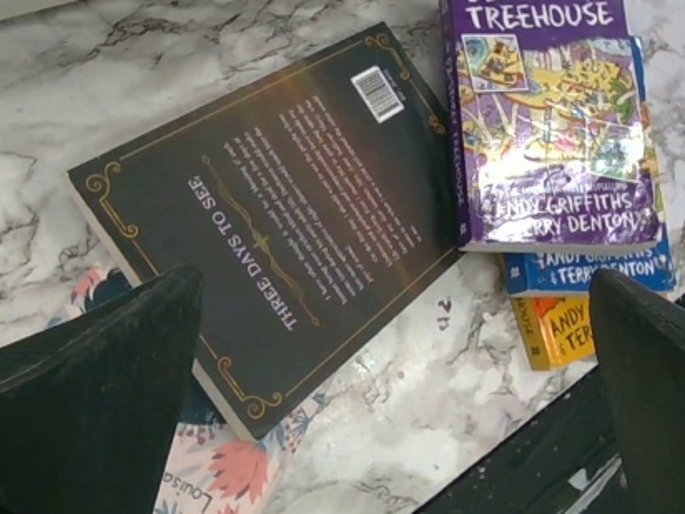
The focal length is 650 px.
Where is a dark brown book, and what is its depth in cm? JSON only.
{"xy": [303, 188], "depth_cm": 34.2}
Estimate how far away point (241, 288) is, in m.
0.31
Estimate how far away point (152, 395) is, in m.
0.12
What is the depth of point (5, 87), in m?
0.31
